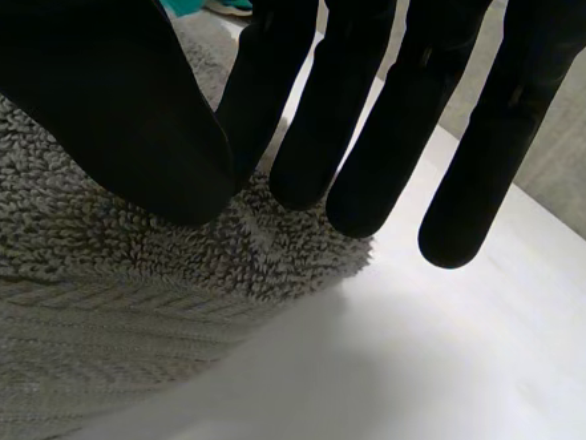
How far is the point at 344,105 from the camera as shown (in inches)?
5.26

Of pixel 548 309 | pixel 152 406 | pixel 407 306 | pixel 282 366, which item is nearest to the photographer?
pixel 152 406

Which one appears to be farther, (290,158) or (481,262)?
(481,262)

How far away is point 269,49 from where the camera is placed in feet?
0.43

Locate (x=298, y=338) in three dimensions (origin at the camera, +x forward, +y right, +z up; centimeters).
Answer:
(17.2, 0.2, -3.9)

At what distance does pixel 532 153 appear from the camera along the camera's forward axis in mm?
568

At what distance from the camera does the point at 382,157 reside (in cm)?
12.9

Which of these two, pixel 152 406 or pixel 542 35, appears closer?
pixel 542 35

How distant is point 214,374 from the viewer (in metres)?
0.14

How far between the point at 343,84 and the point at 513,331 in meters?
0.18

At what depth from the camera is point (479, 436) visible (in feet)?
0.57

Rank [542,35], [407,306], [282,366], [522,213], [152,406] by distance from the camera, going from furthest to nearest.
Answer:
[522,213] → [407,306] → [282,366] → [152,406] → [542,35]

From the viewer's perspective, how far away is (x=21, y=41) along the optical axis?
0.06m

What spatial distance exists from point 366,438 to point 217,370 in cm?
4.8

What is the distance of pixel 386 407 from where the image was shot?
0.16 m

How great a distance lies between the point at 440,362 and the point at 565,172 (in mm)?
422

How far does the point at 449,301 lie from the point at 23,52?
0.22 meters

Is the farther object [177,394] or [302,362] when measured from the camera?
[302,362]

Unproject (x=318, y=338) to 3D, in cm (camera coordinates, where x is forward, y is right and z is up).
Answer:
(17.6, 0.9, -4.0)

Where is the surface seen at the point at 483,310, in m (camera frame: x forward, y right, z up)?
(0.256, 0.094, -0.045)

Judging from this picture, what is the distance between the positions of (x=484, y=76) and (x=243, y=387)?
561 mm

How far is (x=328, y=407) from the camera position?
0.15 meters

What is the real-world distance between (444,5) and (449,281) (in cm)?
17.4
